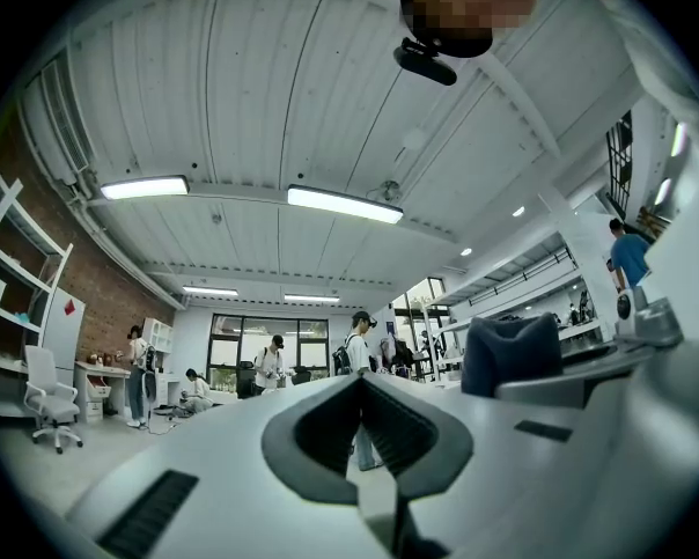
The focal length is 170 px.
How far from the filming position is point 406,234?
2.588m

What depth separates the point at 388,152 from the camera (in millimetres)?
1475

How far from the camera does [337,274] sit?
3624 mm

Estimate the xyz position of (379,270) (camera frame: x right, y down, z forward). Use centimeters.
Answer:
(61.0, -19.4, 357.1)

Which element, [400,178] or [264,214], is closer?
[400,178]

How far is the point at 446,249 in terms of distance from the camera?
2.817 meters

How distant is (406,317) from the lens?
21.500 ft

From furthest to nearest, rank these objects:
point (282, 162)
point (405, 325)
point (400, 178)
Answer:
point (405, 325) > point (400, 178) > point (282, 162)

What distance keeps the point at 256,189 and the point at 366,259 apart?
209.5cm

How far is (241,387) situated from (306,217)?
389.5 centimetres

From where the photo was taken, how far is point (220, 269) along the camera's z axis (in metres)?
3.022

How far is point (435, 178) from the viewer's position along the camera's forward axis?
1.723 m

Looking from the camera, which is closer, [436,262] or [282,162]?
[282,162]

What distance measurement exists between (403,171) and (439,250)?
172.7cm

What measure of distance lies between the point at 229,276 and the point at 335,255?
210.8 centimetres

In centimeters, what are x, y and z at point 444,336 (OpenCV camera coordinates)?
(421.3, 249.6, 685.7)

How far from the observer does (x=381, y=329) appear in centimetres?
570.4

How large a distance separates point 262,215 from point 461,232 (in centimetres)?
295.9

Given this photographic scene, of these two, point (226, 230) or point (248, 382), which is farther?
point (248, 382)

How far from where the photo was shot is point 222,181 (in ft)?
5.049

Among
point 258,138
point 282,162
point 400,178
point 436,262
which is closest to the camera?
point 258,138

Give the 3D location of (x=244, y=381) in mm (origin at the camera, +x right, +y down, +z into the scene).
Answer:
(-2433, 2316, 3324)

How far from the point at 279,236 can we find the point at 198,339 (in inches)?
157.06
